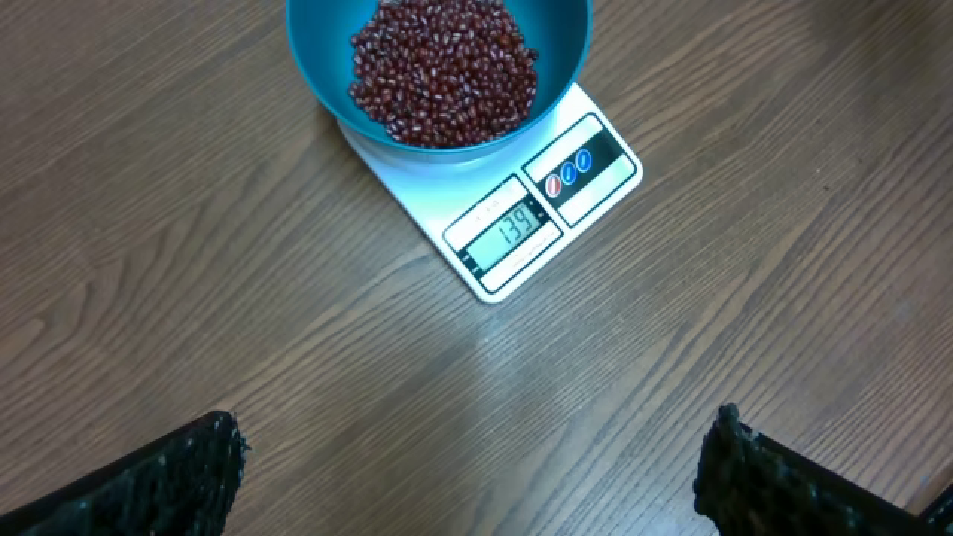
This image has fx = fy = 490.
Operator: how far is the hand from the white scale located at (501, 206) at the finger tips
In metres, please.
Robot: 0.253 metres
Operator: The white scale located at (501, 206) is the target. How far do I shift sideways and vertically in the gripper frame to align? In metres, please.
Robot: 0.015 metres to the right / 0.036 metres down
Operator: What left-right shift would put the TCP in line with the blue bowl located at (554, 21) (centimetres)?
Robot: 4.8 centimetres to the right
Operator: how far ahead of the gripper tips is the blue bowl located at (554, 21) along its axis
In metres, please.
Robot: 0.273 metres
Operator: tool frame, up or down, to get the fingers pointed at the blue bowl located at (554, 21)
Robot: up
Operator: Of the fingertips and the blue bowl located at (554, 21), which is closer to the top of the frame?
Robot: the blue bowl located at (554, 21)
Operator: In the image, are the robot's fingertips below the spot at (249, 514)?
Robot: no
